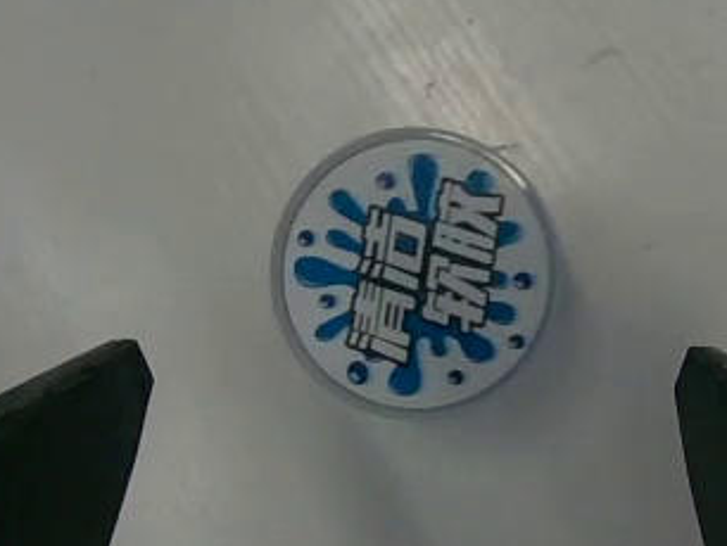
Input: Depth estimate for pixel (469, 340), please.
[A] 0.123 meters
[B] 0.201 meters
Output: [B] 0.201 meters
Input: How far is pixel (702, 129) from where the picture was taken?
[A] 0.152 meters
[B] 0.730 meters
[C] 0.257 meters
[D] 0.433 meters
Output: [C] 0.257 meters
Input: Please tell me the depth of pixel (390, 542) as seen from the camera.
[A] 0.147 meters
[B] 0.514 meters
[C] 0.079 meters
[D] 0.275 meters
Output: [D] 0.275 meters
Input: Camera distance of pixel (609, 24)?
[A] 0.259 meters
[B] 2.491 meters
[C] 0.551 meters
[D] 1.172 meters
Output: [A] 0.259 meters
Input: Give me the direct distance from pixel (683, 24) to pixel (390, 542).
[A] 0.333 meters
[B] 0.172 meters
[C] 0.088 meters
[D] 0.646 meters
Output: [B] 0.172 meters
